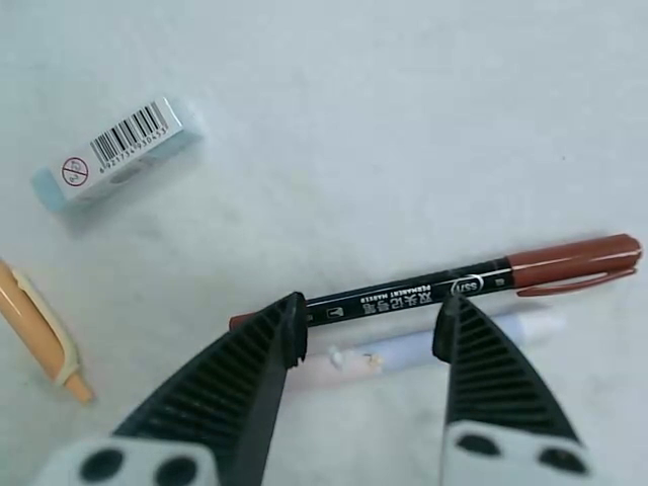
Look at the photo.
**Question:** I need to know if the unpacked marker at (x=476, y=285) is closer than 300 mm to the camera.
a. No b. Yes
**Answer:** b

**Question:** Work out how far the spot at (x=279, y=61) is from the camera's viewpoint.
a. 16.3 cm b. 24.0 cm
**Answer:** a

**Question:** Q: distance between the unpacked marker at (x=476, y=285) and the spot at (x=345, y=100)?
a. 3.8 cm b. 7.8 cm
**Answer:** b

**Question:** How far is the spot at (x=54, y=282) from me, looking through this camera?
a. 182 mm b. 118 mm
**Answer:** a

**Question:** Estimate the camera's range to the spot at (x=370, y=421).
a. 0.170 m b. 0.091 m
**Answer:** a

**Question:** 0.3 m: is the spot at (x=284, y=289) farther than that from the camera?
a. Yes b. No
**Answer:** b

